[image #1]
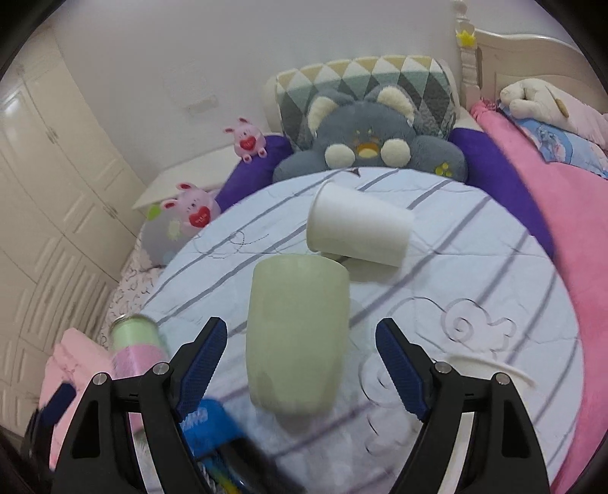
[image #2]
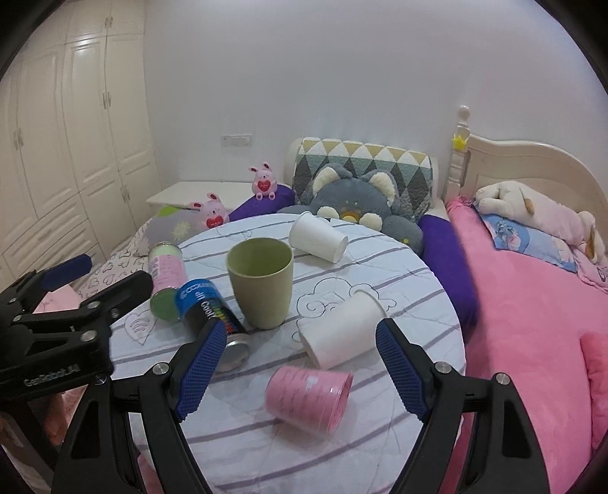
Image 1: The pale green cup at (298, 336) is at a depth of 136 mm.
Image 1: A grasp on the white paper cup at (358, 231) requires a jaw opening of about 59 mm.
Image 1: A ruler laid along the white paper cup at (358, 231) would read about 87 mm.
